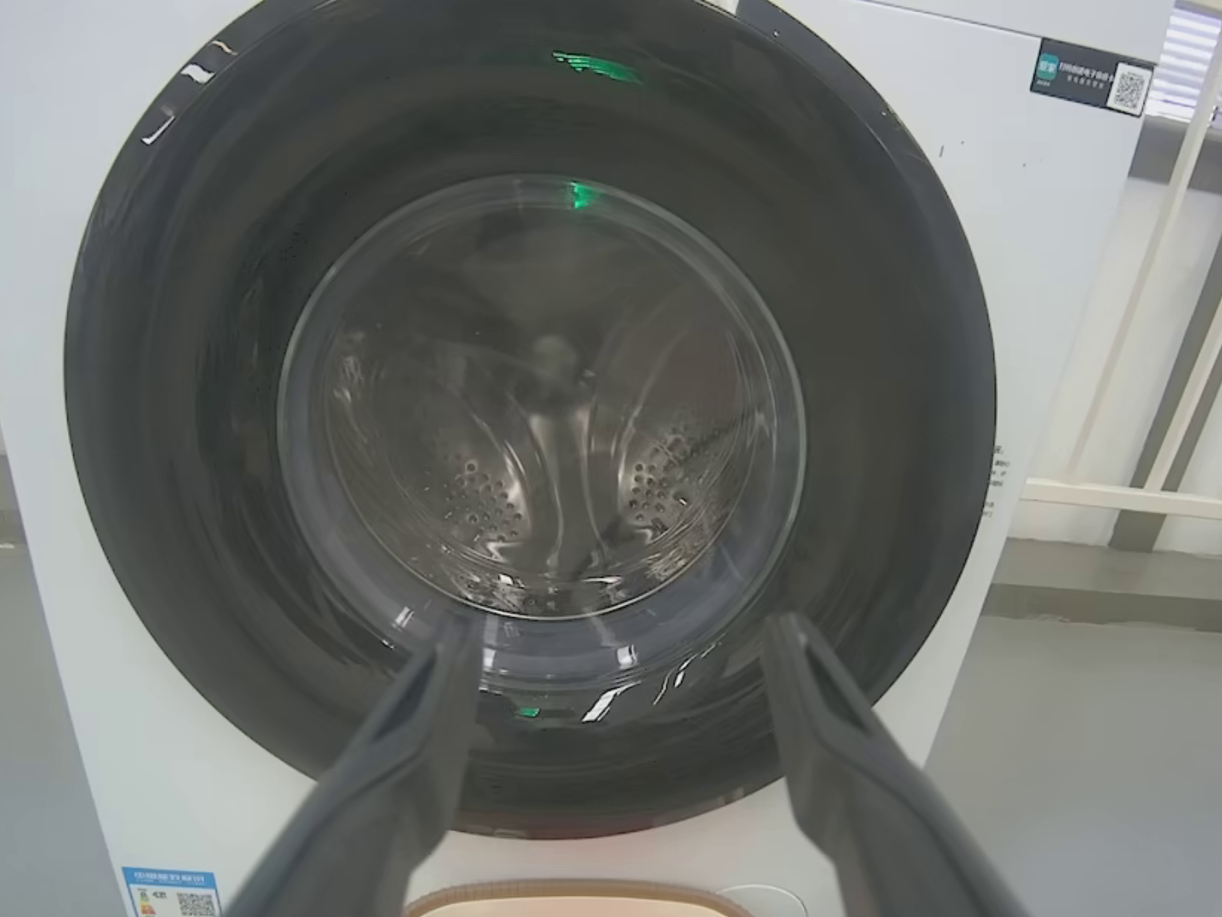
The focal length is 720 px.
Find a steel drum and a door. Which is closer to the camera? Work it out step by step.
Steel drum: at (547, 430), depth: about 44.6 cm
Door: at (889, 385), depth: about 37.5 cm
Compare the depths: 37.5 < 44.6
Closer: door
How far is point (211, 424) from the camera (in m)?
0.375
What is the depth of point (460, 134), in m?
0.331
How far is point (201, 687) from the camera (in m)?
0.419
